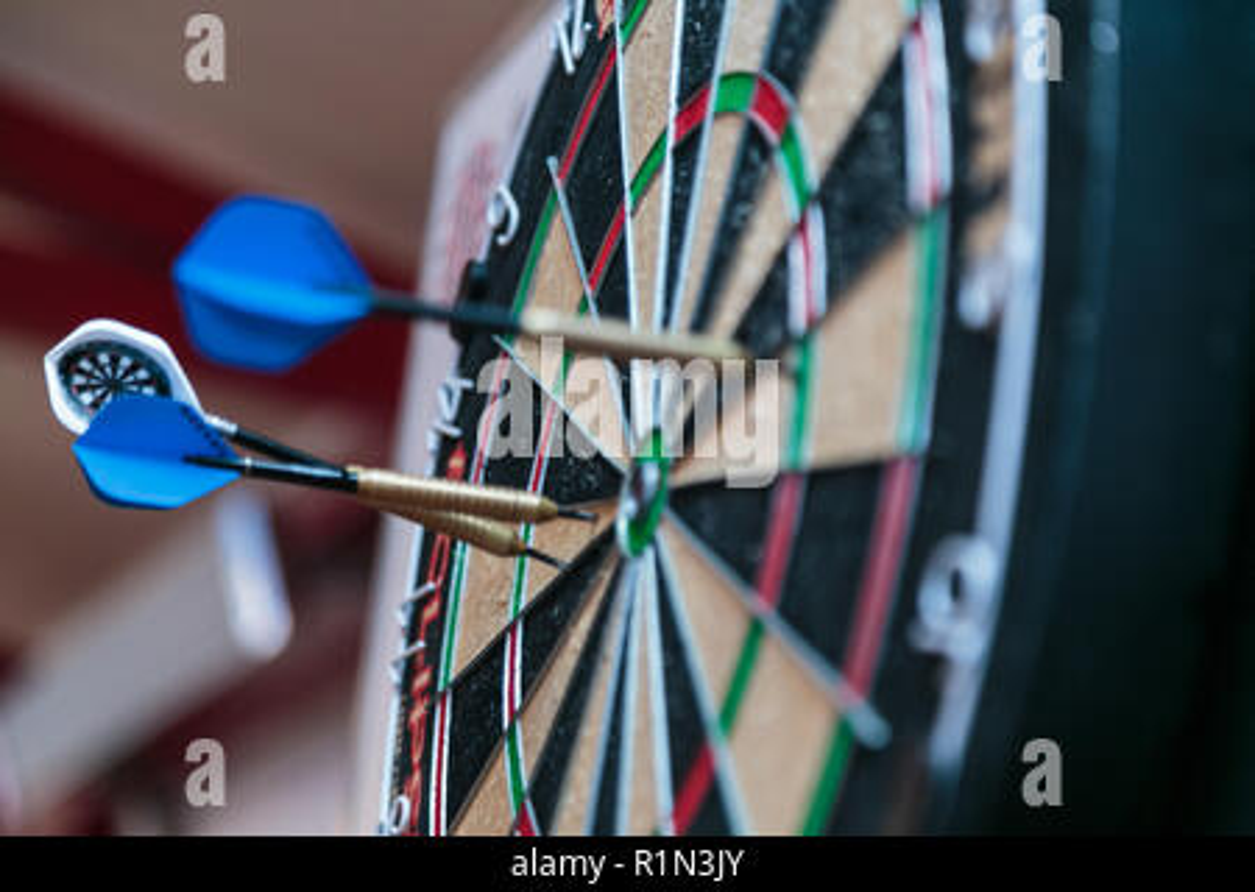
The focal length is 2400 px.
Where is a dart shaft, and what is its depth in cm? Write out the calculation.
Pixel: (283, 472)
Edges: (188, 458), (355, 483)
Span in the image = sqrt((355 - 188)^2 + (483 - 458)^2) = 169 px
Physical span: about 4.1 cm
Depth = focal length * physical span / span in the image = 2400 * 4.1 / 169 = 58.2 cm
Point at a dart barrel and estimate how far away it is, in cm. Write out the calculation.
Pixel: (450, 497)
Edges: (358, 483), (556, 511)
Span in the image = sqrt((556 - 358)^2 + (511 - 483)^2) = 200 px
Physical span: about 4.8 cm
Depth = focal length * physical span / span in the image = 2400 * 4.8 / 200 = 57.6 cm
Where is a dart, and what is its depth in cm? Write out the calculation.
Pixel: (324, 291)
Edges: (174, 268), (743, 358)
Span in the image = sqrt((743 - 174)^2 + (358 - 268)^2) = 576 px
Physical span: about 13.9 cm
Depth = focal length * physical span / span in the image = 2400 * 13.9 / 576 = 57.9 cm
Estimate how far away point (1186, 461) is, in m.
0.488
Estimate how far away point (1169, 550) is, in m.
0.486
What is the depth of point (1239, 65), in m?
0.507
